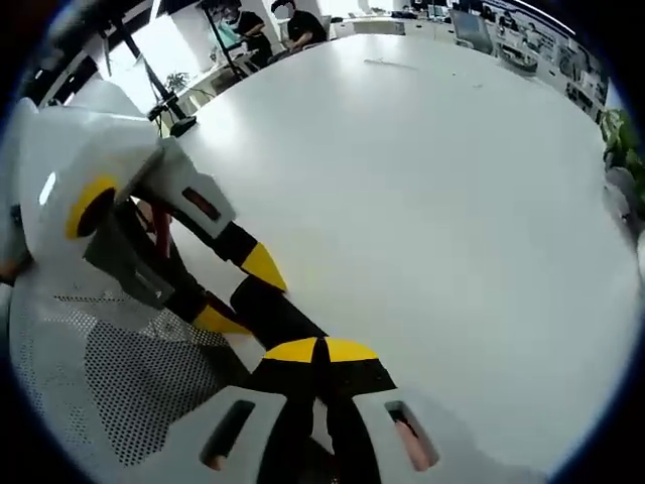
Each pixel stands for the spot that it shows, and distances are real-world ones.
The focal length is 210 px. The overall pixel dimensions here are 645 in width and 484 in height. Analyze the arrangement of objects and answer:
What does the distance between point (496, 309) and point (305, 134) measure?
0.294 m

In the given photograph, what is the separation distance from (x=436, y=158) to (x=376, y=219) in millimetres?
105

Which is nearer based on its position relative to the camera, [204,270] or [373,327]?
[373,327]

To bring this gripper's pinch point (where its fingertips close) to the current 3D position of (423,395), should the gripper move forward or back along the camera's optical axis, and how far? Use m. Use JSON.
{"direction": "back", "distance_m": 0.024}

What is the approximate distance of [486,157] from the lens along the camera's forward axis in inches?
6.90

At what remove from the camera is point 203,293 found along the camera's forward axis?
131 mm

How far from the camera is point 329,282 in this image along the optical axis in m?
0.162

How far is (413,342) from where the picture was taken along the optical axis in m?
0.125

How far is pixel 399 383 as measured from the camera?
0.113 m

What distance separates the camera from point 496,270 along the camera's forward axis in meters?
0.126

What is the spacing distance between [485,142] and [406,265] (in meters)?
0.204

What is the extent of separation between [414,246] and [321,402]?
0.136m

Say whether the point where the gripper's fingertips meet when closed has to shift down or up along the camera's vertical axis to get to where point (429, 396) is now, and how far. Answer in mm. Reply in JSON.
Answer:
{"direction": "down", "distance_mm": 49}

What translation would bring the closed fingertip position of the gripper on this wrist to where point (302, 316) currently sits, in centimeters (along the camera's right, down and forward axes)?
(-2.5, -0.2, 2.2)

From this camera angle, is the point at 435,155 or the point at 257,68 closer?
the point at 435,155

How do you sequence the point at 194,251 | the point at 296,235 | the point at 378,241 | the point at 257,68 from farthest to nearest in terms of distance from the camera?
the point at 257,68
the point at 194,251
the point at 296,235
the point at 378,241

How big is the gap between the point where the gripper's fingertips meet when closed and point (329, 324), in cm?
2.0

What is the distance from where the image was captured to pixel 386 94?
280 mm

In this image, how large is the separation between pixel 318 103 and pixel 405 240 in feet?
0.950

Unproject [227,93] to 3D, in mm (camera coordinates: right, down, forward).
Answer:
(-335, -534, 566)

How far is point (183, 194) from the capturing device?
9.8 cm

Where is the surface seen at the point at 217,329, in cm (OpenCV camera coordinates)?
(-7.7, 6.4, 13.4)

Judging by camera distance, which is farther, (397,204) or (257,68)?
(257,68)

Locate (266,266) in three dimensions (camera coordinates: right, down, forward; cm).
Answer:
(-3.9, 1.7, 14.8)

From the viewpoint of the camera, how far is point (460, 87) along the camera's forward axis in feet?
0.848

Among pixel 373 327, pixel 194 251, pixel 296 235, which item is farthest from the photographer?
pixel 194 251

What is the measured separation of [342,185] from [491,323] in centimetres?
18.3
